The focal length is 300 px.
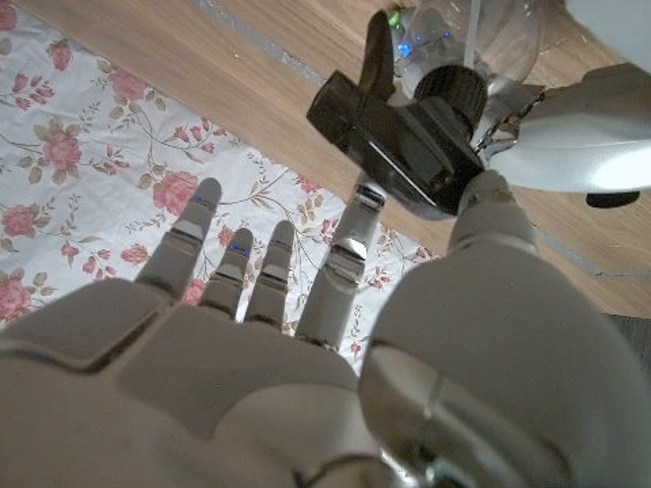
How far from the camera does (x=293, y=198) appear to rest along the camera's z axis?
632 mm

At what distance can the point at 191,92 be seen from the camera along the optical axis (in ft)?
1.597

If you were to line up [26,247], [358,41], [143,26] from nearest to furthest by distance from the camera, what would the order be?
[358,41]
[143,26]
[26,247]

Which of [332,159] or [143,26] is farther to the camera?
[332,159]

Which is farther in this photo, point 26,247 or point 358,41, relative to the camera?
point 26,247

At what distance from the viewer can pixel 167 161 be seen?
20.89 inches

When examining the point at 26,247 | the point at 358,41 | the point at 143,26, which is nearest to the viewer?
the point at 358,41

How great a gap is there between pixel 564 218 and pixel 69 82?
788 mm

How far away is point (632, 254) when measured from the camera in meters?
0.473

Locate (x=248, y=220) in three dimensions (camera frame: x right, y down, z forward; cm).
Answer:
(-15.6, -4.4, 59.3)

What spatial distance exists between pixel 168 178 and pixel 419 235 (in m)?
0.535

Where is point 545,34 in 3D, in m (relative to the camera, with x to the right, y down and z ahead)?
(0.158, -0.141, 0.246)

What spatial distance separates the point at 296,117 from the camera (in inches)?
17.68

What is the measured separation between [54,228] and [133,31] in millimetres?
316

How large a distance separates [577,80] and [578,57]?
0.021 m

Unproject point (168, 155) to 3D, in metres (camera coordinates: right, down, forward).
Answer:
(-0.291, -0.152, 0.532)

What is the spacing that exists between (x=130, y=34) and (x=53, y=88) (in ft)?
0.643

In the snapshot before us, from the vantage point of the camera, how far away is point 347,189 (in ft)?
2.004

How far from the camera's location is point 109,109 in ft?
1.630

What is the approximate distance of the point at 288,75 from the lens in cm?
37.4

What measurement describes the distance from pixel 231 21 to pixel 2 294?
1.719 feet

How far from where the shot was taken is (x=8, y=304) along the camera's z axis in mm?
429

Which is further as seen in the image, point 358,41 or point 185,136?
point 185,136
